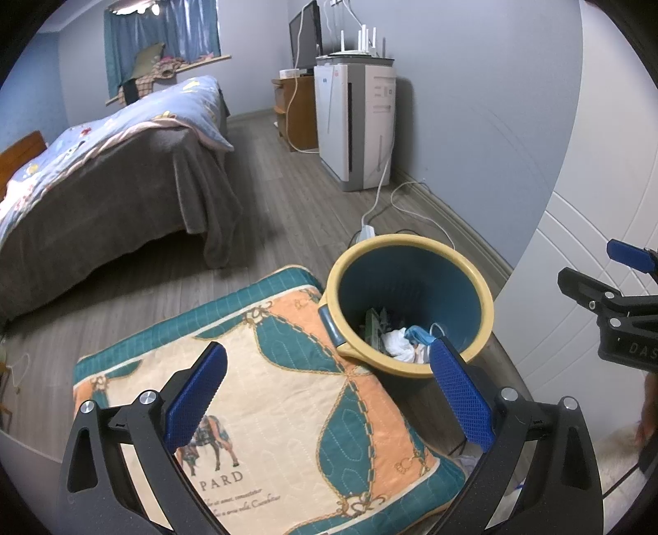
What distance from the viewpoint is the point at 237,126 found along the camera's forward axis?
226.9 cm

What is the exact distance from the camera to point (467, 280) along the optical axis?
0.38m

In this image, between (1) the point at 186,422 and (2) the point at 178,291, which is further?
(2) the point at 178,291

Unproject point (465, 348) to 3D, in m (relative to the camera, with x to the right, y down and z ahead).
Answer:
(0.182, 0.103, 0.293)

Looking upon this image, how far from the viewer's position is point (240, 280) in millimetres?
740

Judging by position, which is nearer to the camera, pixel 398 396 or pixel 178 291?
pixel 398 396

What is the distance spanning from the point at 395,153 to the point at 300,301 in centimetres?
98.3

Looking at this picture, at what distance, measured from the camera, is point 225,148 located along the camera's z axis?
67.1 cm

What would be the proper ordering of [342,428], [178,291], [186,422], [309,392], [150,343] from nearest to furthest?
[186,422] → [342,428] → [309,392] → [150,343] → [178,291]

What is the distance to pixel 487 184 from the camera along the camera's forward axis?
62.8cm

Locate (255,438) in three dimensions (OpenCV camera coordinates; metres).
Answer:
(-0.089, 0.199, 0.247)

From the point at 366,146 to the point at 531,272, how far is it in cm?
79.4

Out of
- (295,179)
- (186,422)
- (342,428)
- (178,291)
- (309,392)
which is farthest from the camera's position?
(295,179)

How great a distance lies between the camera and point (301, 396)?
28.0 centimetres

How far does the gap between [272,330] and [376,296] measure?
0.24m

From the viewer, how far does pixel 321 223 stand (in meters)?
0.92

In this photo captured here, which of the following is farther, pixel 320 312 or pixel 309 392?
pixel 320 312

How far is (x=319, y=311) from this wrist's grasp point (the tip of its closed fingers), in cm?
21.7

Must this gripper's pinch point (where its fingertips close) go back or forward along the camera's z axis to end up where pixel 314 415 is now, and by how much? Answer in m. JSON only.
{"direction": "forward", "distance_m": 0.133}

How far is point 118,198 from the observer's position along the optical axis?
1.783 ft

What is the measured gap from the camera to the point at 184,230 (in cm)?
93.5

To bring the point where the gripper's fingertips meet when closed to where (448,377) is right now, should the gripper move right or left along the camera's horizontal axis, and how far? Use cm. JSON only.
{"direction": "right", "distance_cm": 4.8}

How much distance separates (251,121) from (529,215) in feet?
9.11

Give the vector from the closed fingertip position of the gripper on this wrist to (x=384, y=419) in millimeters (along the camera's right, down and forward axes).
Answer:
(64, 137, 123)

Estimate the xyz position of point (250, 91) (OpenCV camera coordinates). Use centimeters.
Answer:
(-93.9, -213.0, 233.7)

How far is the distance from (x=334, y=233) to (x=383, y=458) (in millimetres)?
743

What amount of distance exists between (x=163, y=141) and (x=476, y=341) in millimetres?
824
